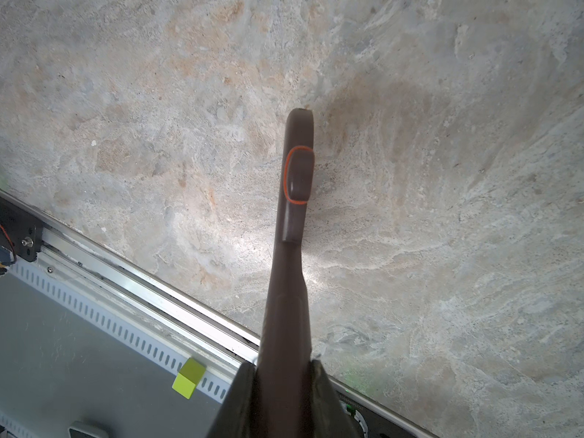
**Question:** how far past the spot at pixel (341, 51) is the spot at pixel (129, 388), depth-wise
(Unit: cm) Answer in a sentence.
**Answer:** The gap is 11.7 cm.

**Question:** If I drew a straight line from the spot at pixel (107, 365) to the spot at pixel (568, 66), how long would it be (cm)? Tell me briefly.
**Answer:** Looks like 65.5 cm.

**Question:** How far is the spot at pixel (341, 51) located from the spot at pixel (129, 388) (cm)? Answer in a sentence.
**Answer:** My estimate is 53.8 cm.

